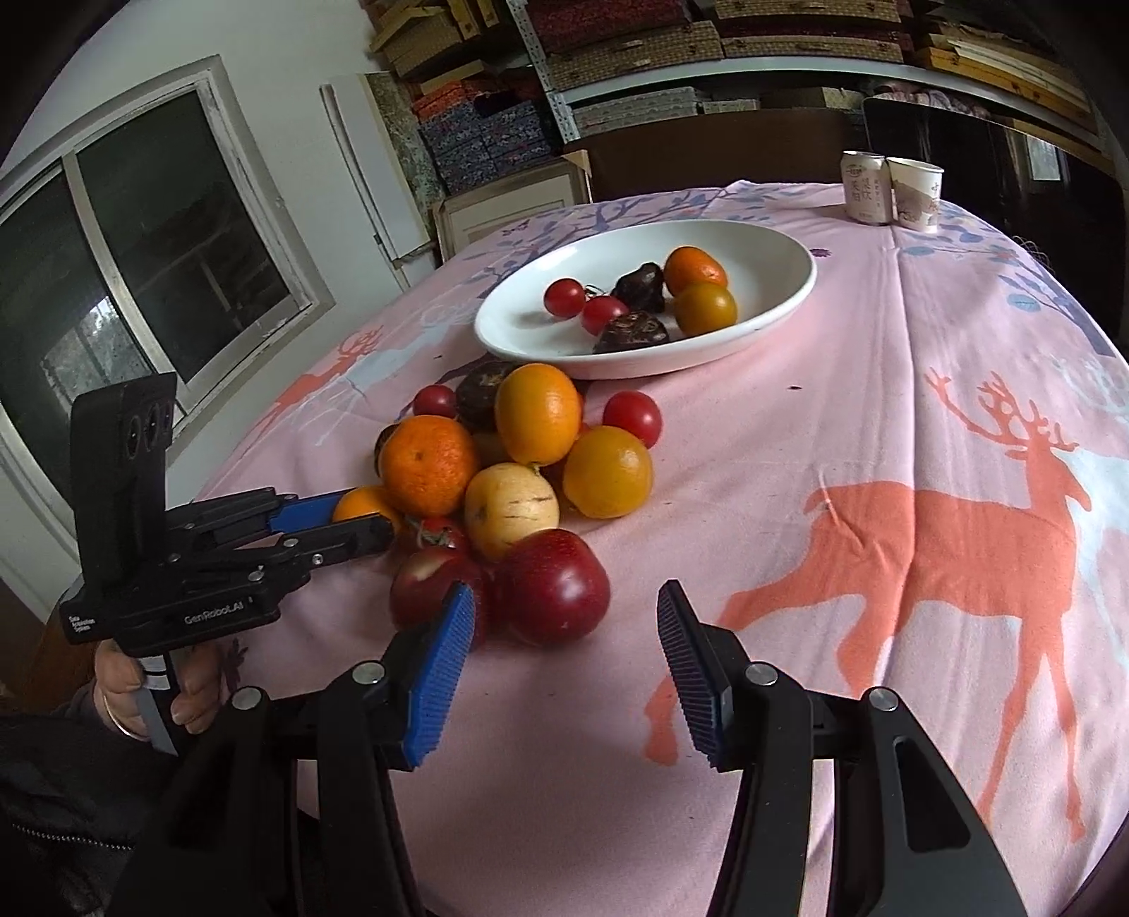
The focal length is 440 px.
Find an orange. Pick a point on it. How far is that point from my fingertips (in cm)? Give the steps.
Where the fingertips would meet: pixel (571, 601), depth ≈ 12.9 cm
Orange: pixel (429, 460), depth ≈ 17.5 cm
Forward = object depth - fingertip depth = 17.5 - 12.9 = 4.6 cm
Right of the fingertips ≈ -5.9 cm
Down from the fingertips ≈ -4.5 cm
Straight-line distance = √(forward² + right² + down²) = √(4.6² + (-5.9)² + (-4.5)²) = 8.7 cm
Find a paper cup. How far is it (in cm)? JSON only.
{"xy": [864, 170], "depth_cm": 31.2}
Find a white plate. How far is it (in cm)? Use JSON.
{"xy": [770, 269], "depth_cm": 28.1}
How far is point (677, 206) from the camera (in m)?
0.538
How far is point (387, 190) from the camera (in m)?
1.258
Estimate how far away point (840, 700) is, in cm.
6.8
